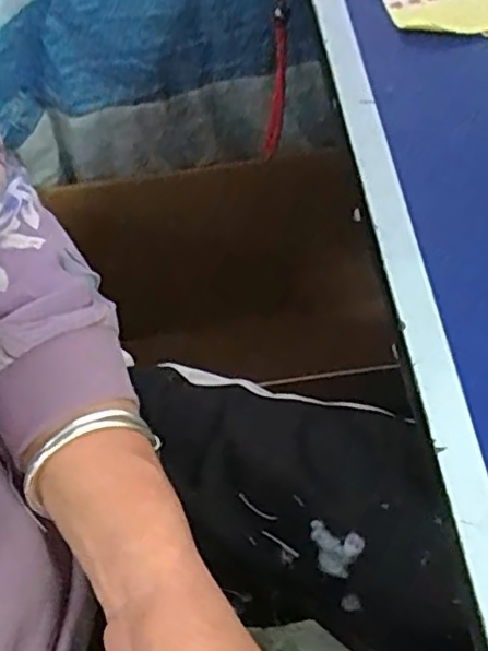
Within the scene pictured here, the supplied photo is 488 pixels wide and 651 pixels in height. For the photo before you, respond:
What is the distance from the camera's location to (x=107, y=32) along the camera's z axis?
0.633 m

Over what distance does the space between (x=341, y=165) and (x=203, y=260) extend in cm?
30.0

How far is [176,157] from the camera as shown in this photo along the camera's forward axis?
0.745 m

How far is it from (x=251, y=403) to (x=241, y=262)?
0.570 m

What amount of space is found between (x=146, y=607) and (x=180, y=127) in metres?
0.548

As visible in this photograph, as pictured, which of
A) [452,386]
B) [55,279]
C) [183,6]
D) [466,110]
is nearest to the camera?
[452,386]

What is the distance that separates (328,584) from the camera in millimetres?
371

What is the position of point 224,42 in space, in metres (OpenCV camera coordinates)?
(-0.018, -0.240, 0.657)

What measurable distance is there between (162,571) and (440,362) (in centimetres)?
15.8

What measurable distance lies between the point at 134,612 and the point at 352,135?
277mm

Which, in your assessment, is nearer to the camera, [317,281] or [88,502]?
[88,502]

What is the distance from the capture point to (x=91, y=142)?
71.4cm

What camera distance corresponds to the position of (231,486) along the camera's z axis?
0.390 meters

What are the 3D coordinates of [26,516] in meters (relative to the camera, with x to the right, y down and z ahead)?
(-0.109, 0.096, 0.328)

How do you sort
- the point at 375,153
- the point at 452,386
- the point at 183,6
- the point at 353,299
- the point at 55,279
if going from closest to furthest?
1. the point at 452,386
2. the point at 55,279
3. the point at 375,153
4. the point at 183,6
5. the point at 353,299

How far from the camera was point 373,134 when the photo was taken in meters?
0.404

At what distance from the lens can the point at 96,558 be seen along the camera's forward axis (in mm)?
284

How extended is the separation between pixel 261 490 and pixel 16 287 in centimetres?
17.1

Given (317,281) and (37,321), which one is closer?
(37,321)

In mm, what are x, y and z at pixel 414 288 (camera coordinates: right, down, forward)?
(83, -15, 345)

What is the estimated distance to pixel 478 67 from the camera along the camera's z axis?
455 millimetres

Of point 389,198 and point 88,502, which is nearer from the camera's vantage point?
point 88,502

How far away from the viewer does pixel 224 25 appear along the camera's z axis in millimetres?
646
